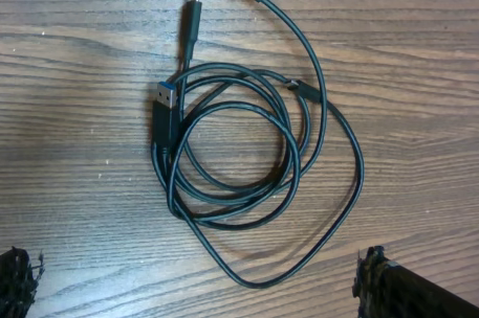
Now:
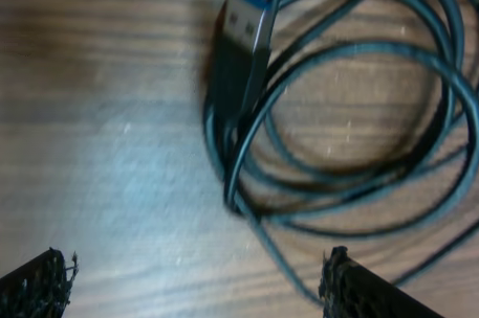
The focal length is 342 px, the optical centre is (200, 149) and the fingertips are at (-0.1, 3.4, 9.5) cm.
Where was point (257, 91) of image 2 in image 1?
[176, 129]
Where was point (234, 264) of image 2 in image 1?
[181, 262]
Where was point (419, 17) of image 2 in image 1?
[258, 93]
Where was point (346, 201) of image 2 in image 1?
[247, 205]
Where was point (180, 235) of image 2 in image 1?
[142, 240]
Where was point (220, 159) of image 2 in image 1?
[163, 177]
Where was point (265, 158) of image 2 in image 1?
[194, 179]
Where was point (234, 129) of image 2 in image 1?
[169, 155]
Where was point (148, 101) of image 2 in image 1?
[120, 145]
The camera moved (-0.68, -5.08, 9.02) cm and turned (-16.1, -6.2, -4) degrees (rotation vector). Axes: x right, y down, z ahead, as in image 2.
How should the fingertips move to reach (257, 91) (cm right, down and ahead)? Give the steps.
Match in image 1: (176, 129)
Lens distortion: small
Corrected for the turn = (176, 129) rotated by (16.1, 6.2, 4) degrees = (218, 28)
Shift in y = 28 - 91 = -63 px
Pixels from centre = 28 - 149 = -121 px
Depth = (focal length * move down - pixels from centre * move ahead) / shift = (342 * (-5.08) - (-121) * 9.02) / (-63) = (-1737.36 - (-1091.42)) / (-63) = -645.94 / (-63) = 10.3 cm
Right of the camera = (x - centre x) * depth / focal length = (257 - 200) * 10.3 / 342 = 1.7 cm
Down from the camera = (y - centre y) * depth / focal length = (91 - 149) * 10.3 / 342 = -1.7 cm
Offset = (right, down, depth) - fingertips = (1.7, -1.7, 10.3) - (-0.1, 3.4, 9.5) = (1.8, -5.1, 0.8) cm
Between the fingers? no
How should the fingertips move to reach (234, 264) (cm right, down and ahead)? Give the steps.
Match in image 1: (181, 262)
Lens distortion: small
Corrected for the turn = (181, 262) rotated by (16.1, 6.2, 4) degrees = (214, 162)
Shift in y = 162 - 264 = -102 px
Pixels from centre = 162 - 149 = 13 px
Depth = (focal length * move down - pixels from centre * move ahead) / shift = (342 * (-5.08) - 13 * 9.02) / (-102) = (-1737.36 - 117.26) / (-102) = -1854.62 / (-102) = 18.2 cm
Right of the camera = (x - centre x) * depth / focal length = (234 - 200) * 18.2 / 342 = 1.8 cm
Down from the camera = (y - centre y) * depth / focal length = (264 - 149) * 18.2 / 342 = 6.1 cm
Offset = (right, down, depth) - fingertips = (1.8, 6.1, 18.2) - (-0.1, 3.4, 9.5) = (1.9, 2.7, 8.7) cm
Between the fingers? no
